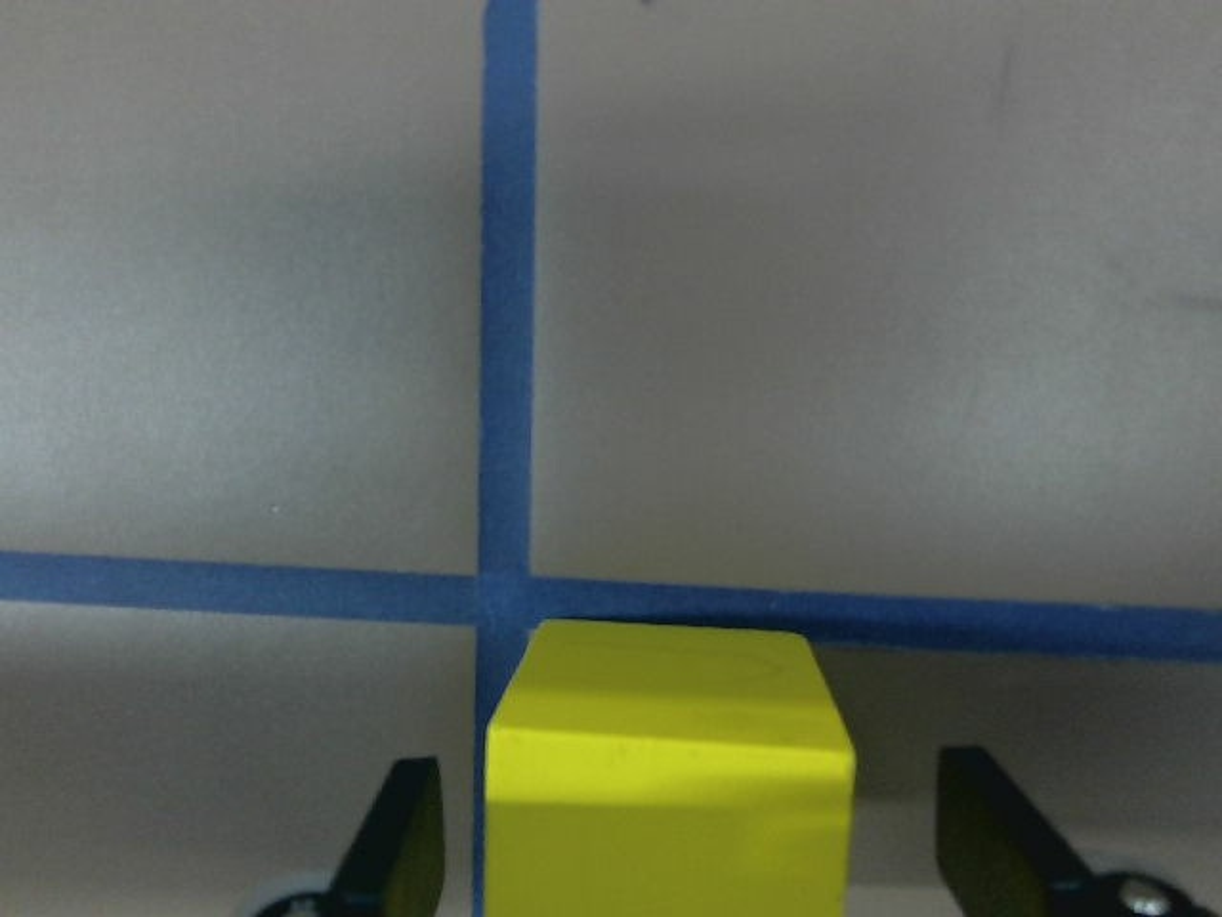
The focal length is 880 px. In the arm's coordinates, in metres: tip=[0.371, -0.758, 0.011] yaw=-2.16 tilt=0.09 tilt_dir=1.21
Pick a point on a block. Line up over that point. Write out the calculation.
Block: at (667, 765)
Going straight down, the gripper lands at: (685, 753)
Error right in the picture: about -0.002 m
Error up in the picture: about 0.023 m
Picture right, in the arm's axes = (cos(yaw), sin(yaw)) = (cos(-2.16), sin(-2.16)) = (-0.556, -0.831)
Picture up, in the arm's axes = (-sin(yaw), cos(yaw)) = (0.831, -0.556)
Move = error right * picture right + error up * picture up = -0.002 * (-0.556, -0.831) + 0.023 * (0.831, -0.556) = (0.020, -0.011) m
Target = tip + move = (0.371, -0.758) + (0.020, -0.011) = (0.391, -0.769) m
Length of the move = sqrt(0.020^2 + (-0.011)^2) = 0.023 m
Lined up to begin with (within 0.02 m)? 0.023 >= 0.02, so no
